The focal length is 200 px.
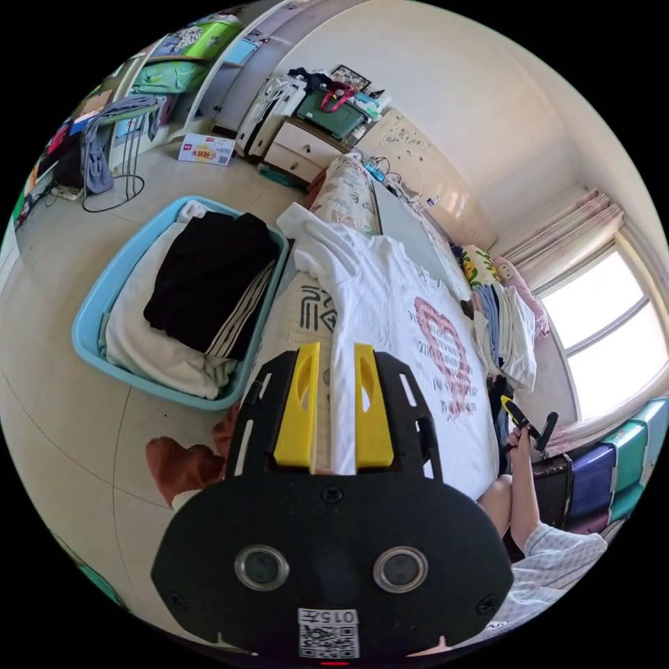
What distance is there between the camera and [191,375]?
31.9 centimetres

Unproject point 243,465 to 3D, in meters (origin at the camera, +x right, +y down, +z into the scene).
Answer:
(-0.033, 0.044, 0.056)

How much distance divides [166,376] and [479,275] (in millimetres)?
2049

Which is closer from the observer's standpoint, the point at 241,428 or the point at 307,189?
the point at 241,428

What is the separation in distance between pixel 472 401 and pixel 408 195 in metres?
1.723

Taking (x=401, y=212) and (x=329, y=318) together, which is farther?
(x=401, y=212)

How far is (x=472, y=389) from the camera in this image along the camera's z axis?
425 mm

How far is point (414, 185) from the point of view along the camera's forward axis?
1563 millimetres

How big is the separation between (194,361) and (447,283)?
0.954m

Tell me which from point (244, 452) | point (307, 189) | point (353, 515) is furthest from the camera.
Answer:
point (307, 189)

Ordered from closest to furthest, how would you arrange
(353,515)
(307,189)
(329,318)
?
1. (353,515)
2. (329,318)
3. (307,189)

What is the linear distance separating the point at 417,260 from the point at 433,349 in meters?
0.399

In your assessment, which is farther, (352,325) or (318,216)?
(318,216)

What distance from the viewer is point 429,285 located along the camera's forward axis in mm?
551

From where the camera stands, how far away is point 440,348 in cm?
39.2

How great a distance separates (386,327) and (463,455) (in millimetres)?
286

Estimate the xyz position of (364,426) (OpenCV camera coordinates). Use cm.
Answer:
(1.1, 3.3, 7.2)

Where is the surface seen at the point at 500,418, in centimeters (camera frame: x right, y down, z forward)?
(63.7, 30.0, 56.7)

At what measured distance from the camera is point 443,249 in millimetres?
1368

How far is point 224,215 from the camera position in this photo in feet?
1.479

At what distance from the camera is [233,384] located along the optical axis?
1.306 ft

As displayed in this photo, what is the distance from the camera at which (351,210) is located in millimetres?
529

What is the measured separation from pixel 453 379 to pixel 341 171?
107.3 cm
